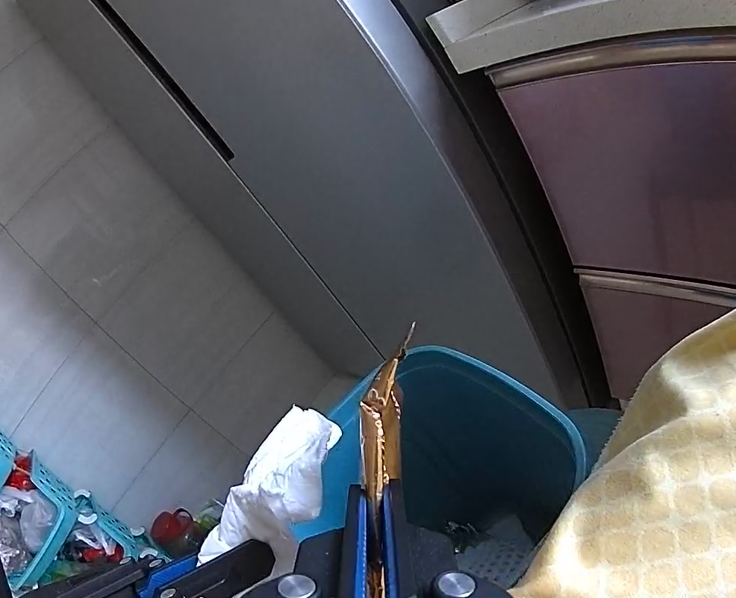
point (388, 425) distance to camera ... 5.4 inches.
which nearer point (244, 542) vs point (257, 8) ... Point (244, 542).
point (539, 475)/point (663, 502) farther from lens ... Point (539, 475).
